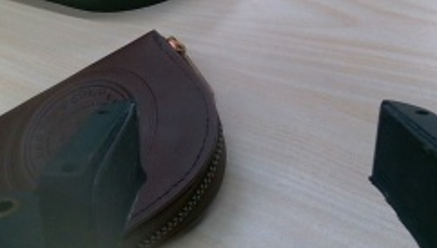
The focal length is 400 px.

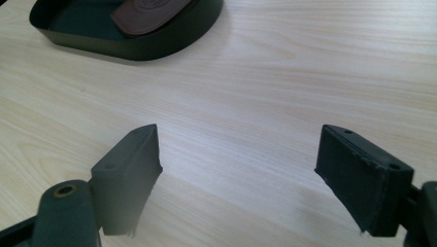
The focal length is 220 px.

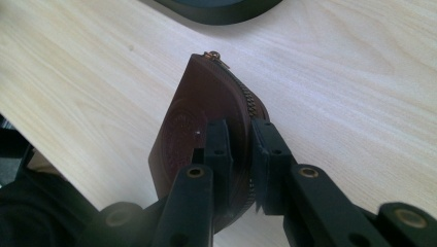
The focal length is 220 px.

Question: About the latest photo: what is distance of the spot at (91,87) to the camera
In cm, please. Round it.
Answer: It's roughly 23 centimeters from the lens.

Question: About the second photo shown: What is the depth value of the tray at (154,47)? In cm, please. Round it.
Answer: It's 22 centimeters away.

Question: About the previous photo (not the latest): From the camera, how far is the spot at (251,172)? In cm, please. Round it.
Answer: 15 centimeters or so.

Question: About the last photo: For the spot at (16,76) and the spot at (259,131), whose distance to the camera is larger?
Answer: It would be the spot at (16,76).

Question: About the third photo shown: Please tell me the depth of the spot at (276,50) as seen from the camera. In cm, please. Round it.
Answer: I'd estimate 18 centimeters.

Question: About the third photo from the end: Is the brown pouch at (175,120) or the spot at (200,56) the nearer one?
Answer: That's the brown pouch at (175,120).

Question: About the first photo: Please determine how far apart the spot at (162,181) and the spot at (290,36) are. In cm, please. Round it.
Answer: roughly 11 centimeters

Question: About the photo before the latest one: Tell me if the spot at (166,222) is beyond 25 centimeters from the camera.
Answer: no

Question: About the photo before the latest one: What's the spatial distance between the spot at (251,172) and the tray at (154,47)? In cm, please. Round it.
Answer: About 16 centimeters.

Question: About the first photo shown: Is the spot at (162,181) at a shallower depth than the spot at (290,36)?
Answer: yes

